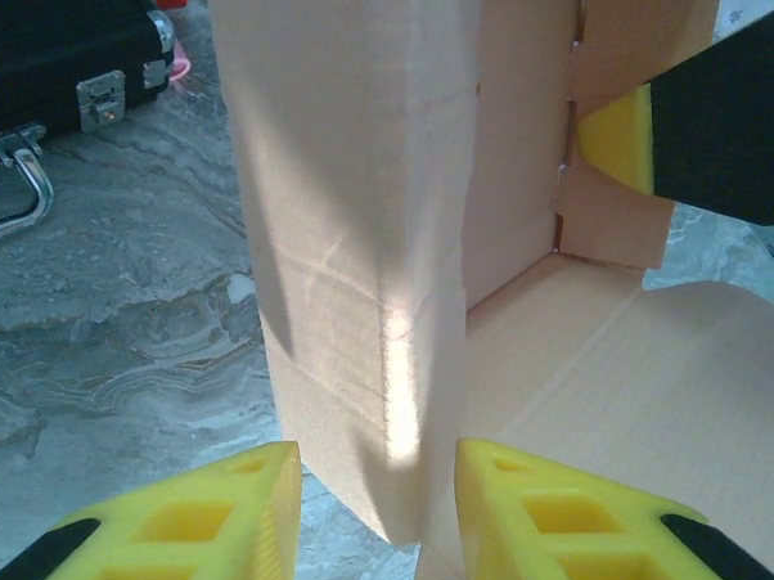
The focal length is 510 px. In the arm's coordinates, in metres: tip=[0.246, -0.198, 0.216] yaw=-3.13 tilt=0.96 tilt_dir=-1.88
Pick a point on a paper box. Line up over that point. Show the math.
Paper box: pixel (397, 97)
Going straight down, the gripper lands at: (375, 468)
Gap right in the image ≈ -0.020 m (as if seen from straight overhead; perspective puts the point's pixel right of the landing spot)
Gap up in the image ≈ 0.037 m
Image right, in the arm's axes = (cos(yaw), sin(yaw)) = (cos(-3.13), sin(-3.13)) = (-1.000, -0.012)
Image up, in the arm's axes = (-sin(yaw), cos(yaw)) = (0.012, -1.000)
Move = gap right × image right + gap up × image up = -0.020 × (-1.000, -0.012) + 0.037 × (0.012, -1.000) = (0.020, -0.037) m
Goal = tip + move = (0.246, -0.198) + (0.020, -0.037) = (0.266, -0.235) m
Length of the move = √(0.020² + (-0.037)²) = 0.042 m
Lined up before the move (within 0.02 m)? 0.042 ≥ 0.02, so no
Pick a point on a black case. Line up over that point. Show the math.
Black case: pixel (58, 49)
Going straight down, the gripper lands at: (375, 468)
Gap right in the image ≈ -0.113 m
Gap up in the image ≈ 0.199 m
Image right, in the arm's axes = (cos(yaw), sin(yaw)) = (cos(-3.13), sin(-3.13)) = (-1.000, -0.012)
Image up, in the arm's axes = (-sin(yaw), cos(yaw)) = (0.012, -1.000)
Move = gap right × image right + gap up × image up = -0.113 × (-1.000, -0.012) + 0.199 × (0.012, -1.000) = (0.115, -0.198) m
Goal = tip + move = (0.246, -0.198) + (0.115, -0.198) = (0.361, -0.396) m
Length of the move = √(0.115² + (-0.198)²) = 0.229 m
Lined up before the move (within 0.02 m)? 0.229 ≥ 0.02, so no
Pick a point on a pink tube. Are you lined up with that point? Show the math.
Pink tube: pixel (184, 68)
Going straight down, the gripper lands at: (375, 468)
Gap right in the image ≈ -0.058 m
Gap up in the image ≈ 0.264 m
Image right, in the arm's axes = (cos(yaw), sin(yaw)) = (cos(-3.13), sin(-3.13)) = (-1.000, -0.012)
Image up, in the arm's axes = (-sin(yaw), cos(yaw)) = (0.012, -1.000)
Move = gap right × image right + gap up × image up = -0.058 × (-1.000, -0.012) + 0.264 × (0.012, -1.000) = (0.061, -0.263) m
Goal = tip + move = (0.246, -0.198) + (0.061, -0.263) = (0.307, -0.461) m
Length of the move = √(0.061² + (-0.263)²) = 0.270 m
Lined up (within 0.02 m)? 0.270 ≥ 0.02, so no
